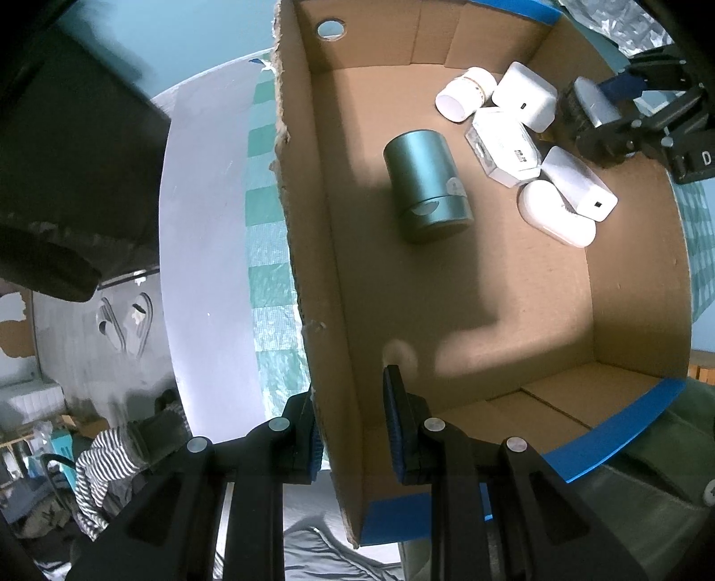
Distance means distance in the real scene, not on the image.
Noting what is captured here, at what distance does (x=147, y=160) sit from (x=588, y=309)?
0.955m

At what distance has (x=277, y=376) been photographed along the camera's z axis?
177 millimetres

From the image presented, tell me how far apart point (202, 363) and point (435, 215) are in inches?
7.31

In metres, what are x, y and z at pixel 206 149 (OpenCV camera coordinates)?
(-0.125, -0.127, 0.181)

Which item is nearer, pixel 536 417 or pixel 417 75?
pixel 536 417

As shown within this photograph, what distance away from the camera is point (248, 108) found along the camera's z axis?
7.13 inches

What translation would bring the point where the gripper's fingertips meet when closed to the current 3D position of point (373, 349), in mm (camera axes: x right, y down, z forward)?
(12, -3, 46)

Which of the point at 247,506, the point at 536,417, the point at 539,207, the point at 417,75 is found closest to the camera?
the point at 247,506

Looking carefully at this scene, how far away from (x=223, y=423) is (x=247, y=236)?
0.463ft

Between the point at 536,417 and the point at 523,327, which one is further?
the point at 523,327

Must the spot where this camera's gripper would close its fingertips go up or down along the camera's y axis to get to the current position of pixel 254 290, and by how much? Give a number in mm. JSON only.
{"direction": "up", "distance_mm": 42}

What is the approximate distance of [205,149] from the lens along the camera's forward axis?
0.594ft

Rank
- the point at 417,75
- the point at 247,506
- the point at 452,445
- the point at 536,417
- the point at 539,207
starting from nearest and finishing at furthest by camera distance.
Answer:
the point at 247,506 → the point at 452,445 → the point at 536,417 → the point at 539,207 → the point at 417,75

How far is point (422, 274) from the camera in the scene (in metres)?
0.177

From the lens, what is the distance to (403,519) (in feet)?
0.241

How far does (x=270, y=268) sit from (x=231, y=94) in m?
0.180

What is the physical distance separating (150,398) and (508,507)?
1.299 m

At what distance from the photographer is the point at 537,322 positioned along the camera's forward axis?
0.571ft

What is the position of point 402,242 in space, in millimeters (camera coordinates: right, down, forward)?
(31, -38, 177)

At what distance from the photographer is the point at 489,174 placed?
6.80 inches

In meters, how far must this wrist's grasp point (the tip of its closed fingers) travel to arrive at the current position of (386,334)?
0.052

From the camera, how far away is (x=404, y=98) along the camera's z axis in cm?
17.8

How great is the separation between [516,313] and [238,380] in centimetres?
20.5

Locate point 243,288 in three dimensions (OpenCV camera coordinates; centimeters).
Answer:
(-7.7, -0.9, 17.8)

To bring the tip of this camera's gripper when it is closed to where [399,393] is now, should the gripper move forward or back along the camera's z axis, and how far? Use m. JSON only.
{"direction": "back", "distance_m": 0.037}

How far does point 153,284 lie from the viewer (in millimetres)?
887

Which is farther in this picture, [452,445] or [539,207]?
[539,207]
